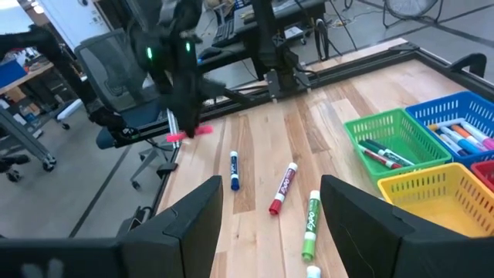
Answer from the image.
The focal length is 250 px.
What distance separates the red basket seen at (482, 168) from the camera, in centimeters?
33.2
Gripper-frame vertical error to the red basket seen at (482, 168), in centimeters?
down by 9.7
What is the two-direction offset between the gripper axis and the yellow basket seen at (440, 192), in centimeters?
right by 27.2, down by 14.4
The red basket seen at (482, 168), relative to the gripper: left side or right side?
right
